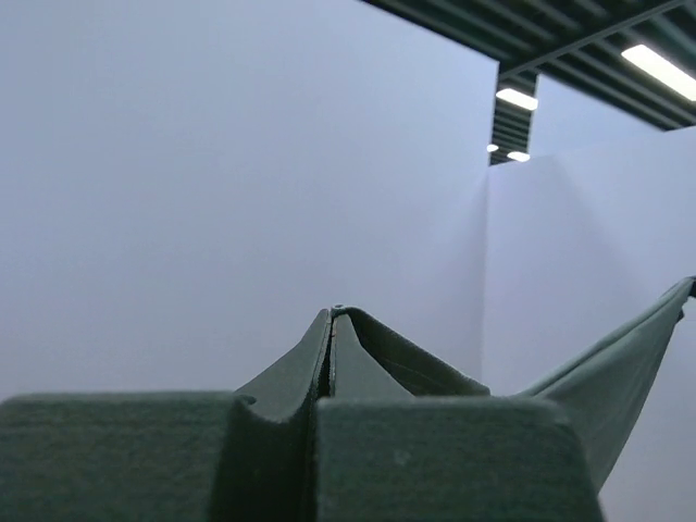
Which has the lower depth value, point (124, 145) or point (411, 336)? Closer: point (124, 145)
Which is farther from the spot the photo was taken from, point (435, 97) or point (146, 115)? point (435, 97)
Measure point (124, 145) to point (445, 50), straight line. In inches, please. Just about 31.1 inches.
